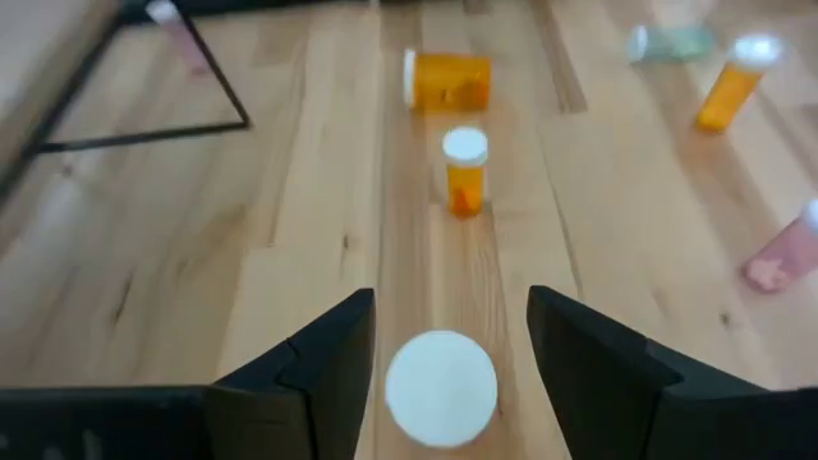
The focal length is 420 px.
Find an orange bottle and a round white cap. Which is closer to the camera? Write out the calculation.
Orange bottle: at (447, 78), depth ≈ 32.9 cm
Round white cap: at (441, 377), depth ≈ 16.8 cm
Compare the depths: 16.8 < 32.9
Answer: round white cap
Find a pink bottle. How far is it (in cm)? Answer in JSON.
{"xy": [785, 261], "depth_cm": 22.4}
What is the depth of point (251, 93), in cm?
39.2
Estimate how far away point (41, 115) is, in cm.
40.1
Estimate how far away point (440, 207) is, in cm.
29.6
